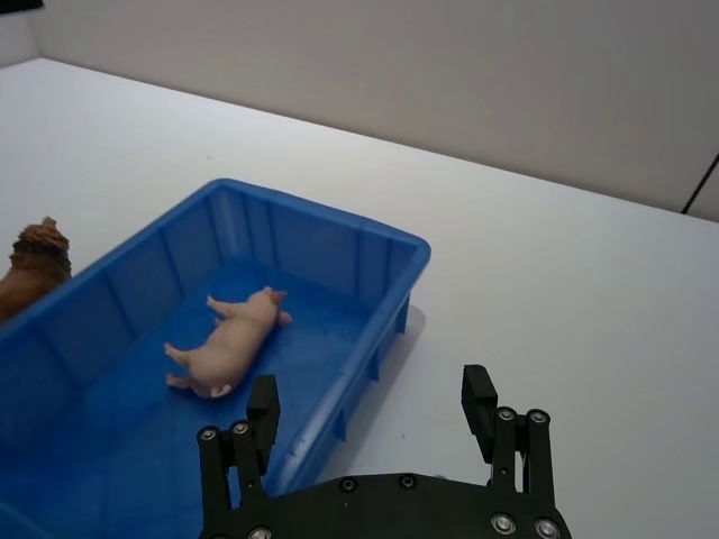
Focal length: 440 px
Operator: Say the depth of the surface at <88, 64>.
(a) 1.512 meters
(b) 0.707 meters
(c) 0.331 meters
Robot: b
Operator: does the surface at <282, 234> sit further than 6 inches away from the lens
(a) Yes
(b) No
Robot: a
